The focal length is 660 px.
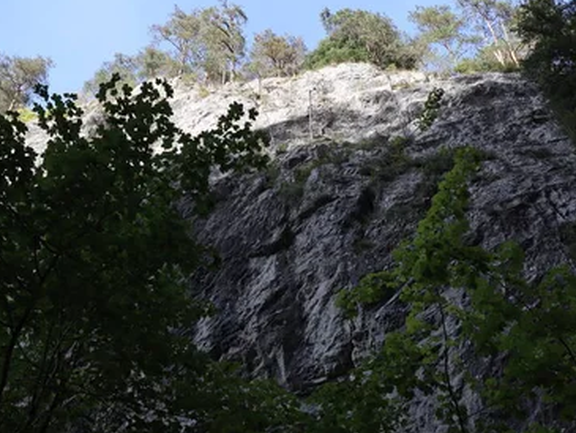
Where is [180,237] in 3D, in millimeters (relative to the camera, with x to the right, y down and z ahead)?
(-989, 197, 6050)

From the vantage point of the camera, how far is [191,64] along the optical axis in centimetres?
4260

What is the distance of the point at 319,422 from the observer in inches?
254

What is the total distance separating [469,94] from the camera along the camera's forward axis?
1045 inches

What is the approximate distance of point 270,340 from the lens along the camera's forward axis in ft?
54.5

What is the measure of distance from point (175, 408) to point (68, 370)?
1.13 meters

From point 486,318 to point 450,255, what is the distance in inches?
23.0

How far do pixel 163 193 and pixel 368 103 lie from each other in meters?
24.2

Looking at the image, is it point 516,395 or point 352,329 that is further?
point 352,329

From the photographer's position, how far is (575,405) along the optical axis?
4.97m

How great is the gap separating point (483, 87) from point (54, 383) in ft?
77.7

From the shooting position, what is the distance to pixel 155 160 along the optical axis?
634 centimetres

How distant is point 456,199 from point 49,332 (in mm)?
3930

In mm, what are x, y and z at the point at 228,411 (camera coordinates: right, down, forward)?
(-634, 2060, 6886)

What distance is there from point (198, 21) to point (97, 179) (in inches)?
1553

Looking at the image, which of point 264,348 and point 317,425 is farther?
point 264,348

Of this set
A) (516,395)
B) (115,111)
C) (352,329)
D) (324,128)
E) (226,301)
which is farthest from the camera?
(324,128)

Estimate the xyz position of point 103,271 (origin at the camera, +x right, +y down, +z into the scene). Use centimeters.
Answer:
(-165, 49, 584)

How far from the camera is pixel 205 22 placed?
41368 millimetres

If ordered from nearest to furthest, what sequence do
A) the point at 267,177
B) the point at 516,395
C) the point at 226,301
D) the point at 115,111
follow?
1. the point at 516,395
2. the point at 115,111
3. the point at 226,301
4. the point at 267,177

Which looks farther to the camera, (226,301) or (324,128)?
(324,128)

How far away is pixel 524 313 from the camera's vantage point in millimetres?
5113

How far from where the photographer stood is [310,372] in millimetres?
15257
